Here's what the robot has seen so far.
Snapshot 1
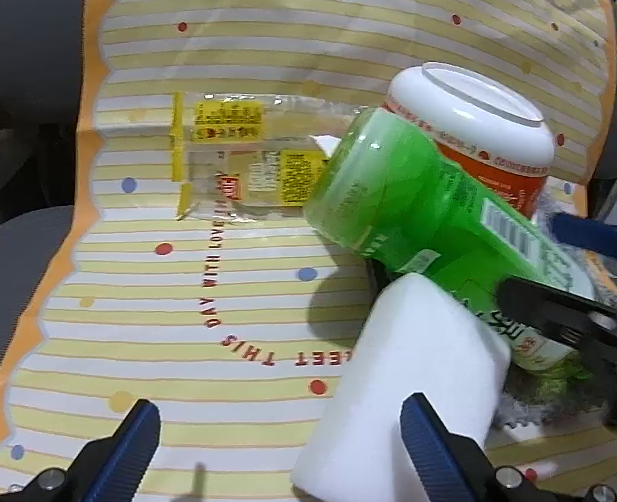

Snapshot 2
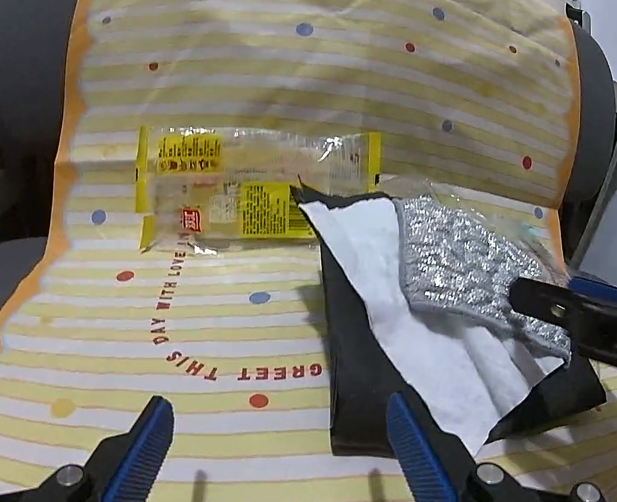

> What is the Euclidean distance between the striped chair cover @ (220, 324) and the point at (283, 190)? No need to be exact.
14 cm
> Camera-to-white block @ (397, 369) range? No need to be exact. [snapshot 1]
14 cm
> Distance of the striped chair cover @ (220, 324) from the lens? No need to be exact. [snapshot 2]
24 cm
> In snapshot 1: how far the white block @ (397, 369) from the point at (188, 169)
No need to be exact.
24 cm
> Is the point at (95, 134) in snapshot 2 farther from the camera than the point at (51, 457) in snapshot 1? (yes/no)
yes
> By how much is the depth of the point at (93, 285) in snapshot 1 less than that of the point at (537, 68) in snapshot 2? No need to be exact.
10 cm
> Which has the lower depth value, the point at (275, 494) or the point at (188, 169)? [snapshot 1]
the point at (275, 494)
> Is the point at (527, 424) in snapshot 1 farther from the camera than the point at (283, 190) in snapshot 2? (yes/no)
no
